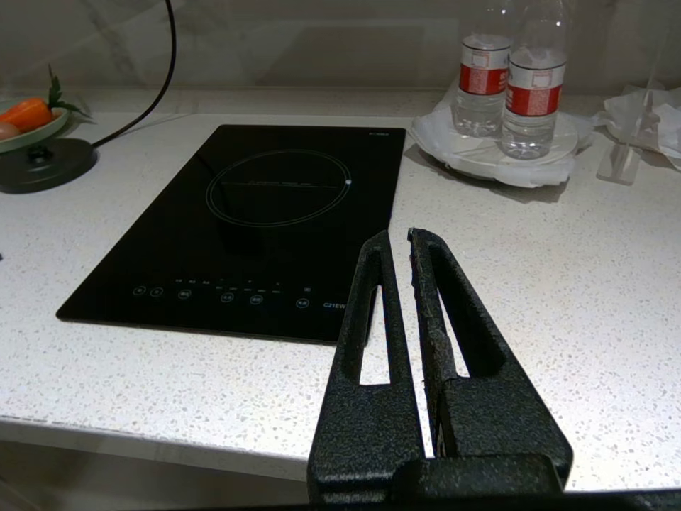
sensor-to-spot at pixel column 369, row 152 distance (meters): 0.641
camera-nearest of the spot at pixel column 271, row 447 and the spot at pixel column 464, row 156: spot at pixel column 271, row 447
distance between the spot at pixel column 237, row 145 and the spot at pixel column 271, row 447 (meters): 0.479
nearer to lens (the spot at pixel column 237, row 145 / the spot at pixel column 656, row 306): spot at pixel column 656, row 306
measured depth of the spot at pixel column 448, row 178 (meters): 0.581
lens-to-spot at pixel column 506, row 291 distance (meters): 0.426
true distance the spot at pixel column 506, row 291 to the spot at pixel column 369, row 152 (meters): 0.304
